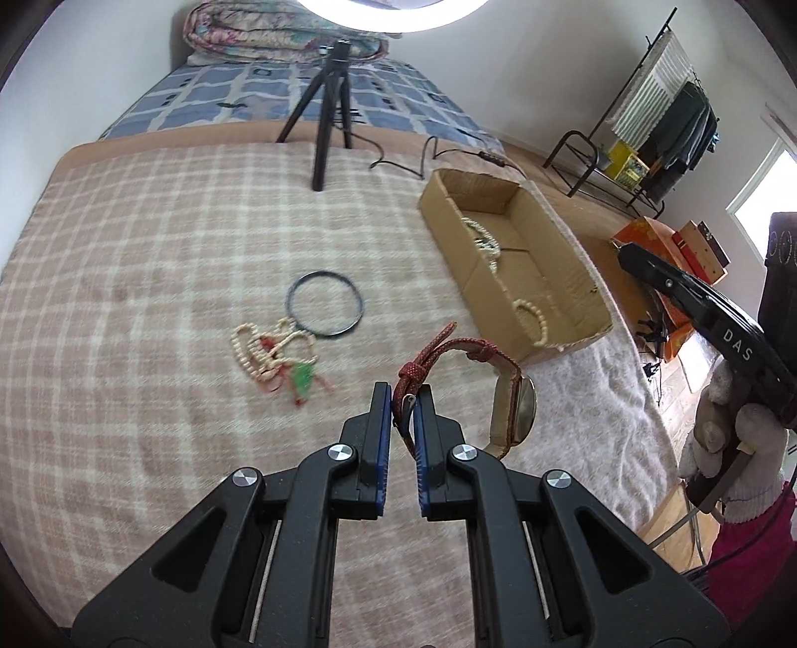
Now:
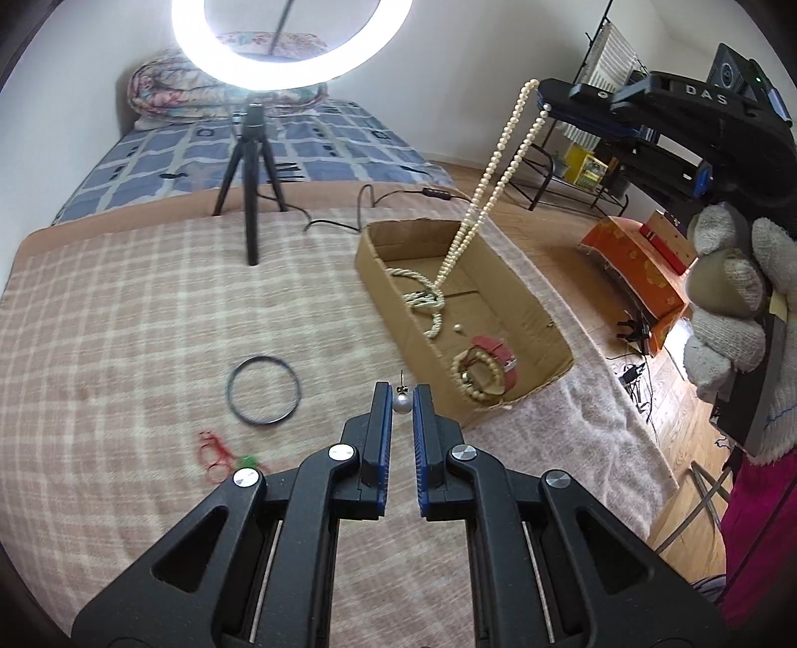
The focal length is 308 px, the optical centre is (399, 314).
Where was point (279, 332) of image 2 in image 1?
[344, 252]
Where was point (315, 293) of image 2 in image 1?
[380, 223]
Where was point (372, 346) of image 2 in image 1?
[433, 279]
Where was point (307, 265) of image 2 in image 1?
[372, 198]
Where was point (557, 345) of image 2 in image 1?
[599, 310]
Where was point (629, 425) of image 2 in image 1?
[646, 407]
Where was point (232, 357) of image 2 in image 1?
[295, 269]
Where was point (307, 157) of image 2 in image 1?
[367, 106]
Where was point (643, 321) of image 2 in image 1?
[662, 324]
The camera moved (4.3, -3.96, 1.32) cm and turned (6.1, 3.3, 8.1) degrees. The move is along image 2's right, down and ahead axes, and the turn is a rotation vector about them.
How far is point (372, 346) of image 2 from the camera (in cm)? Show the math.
Match in image 1: (433, 279)
Lens distortion: small
Without the rotation = (433, 279) rotated by (-6.1, -3.3, -8.1) degrees = (412, 309)
Parallax in x = 412 - 372 = 40 px
Pixels from centre = 412 - 399 = 13 px
Depth = (focal length * move right - pixels from centre * move ahead) / parallax = (308 * 4.3 - 13 * 1.32) / 40 = (1324.4 - 17.16) / 40 = 1307.24 / 40 = 32.7 cm
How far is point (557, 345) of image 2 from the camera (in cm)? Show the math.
Match in image 1: (599, 310)
Lens distortion: too large to triangulate
Estimated depth ~ 33.1 cm
